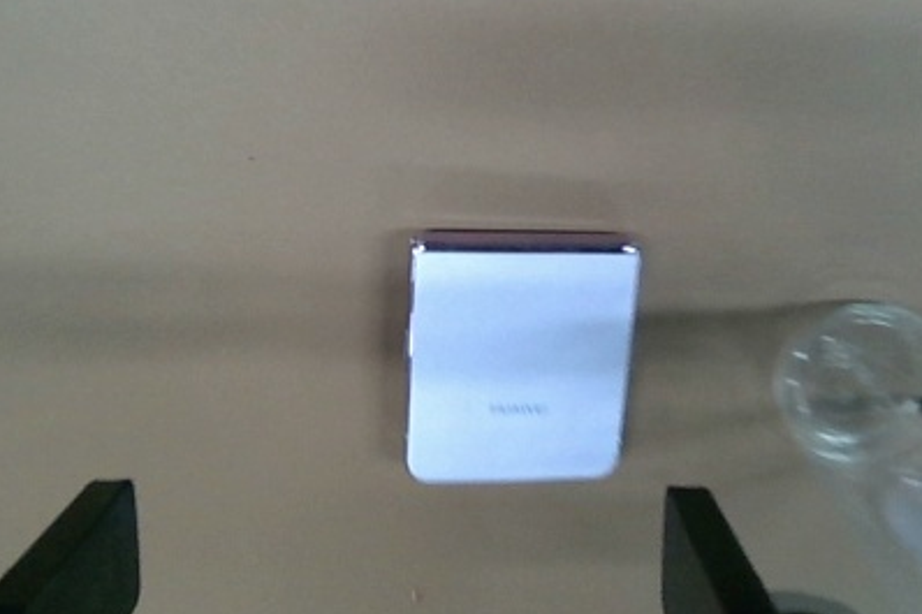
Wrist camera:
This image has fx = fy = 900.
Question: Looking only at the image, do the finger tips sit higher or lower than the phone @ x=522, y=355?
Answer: lower

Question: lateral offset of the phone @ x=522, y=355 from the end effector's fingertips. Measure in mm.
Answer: 30 right

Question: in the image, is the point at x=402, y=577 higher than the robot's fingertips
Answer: no

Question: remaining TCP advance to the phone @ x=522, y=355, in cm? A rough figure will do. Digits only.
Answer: 14

